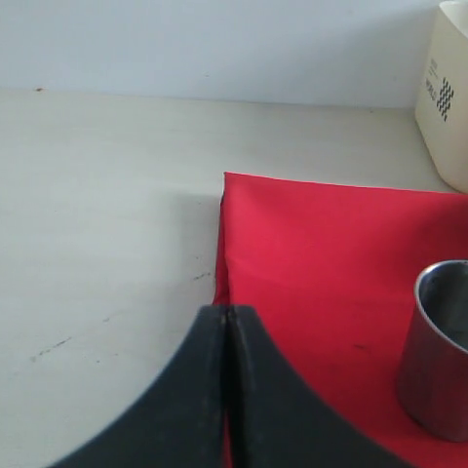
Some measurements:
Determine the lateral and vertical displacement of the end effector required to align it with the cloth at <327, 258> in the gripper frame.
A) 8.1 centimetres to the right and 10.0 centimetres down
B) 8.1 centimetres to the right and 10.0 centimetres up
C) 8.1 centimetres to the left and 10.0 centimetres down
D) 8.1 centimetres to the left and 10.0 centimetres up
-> A)
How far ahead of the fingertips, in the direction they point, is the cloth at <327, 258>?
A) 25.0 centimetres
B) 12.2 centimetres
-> A)
